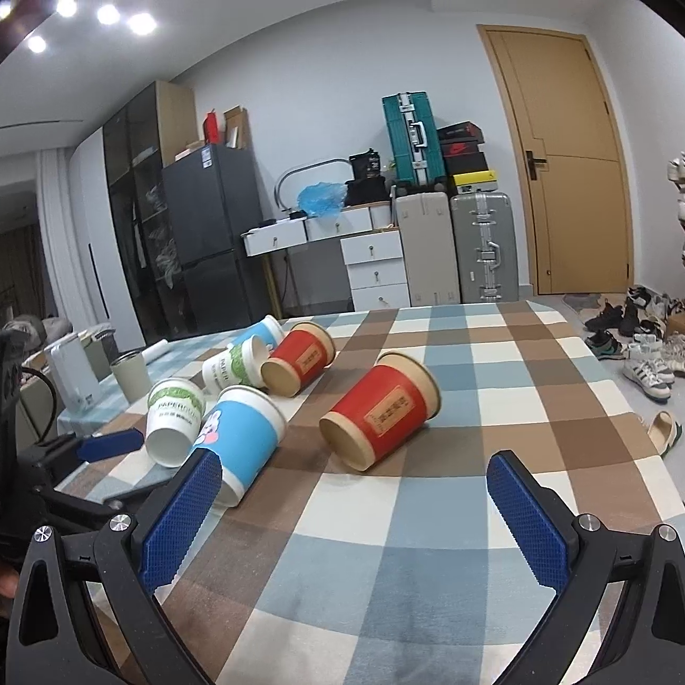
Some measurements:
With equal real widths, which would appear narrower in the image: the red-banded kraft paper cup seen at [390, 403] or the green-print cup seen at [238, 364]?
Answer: the green-print cup
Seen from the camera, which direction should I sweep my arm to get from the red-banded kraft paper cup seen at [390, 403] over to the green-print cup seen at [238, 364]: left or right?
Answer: left
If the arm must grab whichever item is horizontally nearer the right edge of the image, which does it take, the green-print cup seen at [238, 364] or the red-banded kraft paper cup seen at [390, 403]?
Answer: the red-banded kraft paper cup
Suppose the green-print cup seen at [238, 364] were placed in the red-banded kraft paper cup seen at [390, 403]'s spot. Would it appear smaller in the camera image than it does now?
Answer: no
